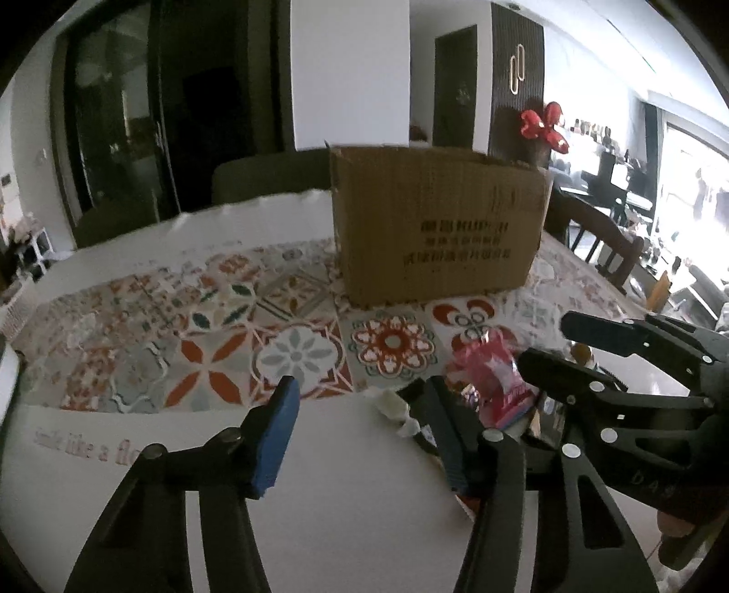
- which nearer point (322,440) vs the tile-patterned mat at pixel (219,329): point (322,440)
- which nearer point (494,276) vs the small pale wrapped sweet at pixel (394,406): the small pale wrapped sweet at pixel (394,406)
- which nearer point (266,299) vs point (245,156): point (266,299)
- which nearer point (397,482) vs point (510,169): point (397,482)
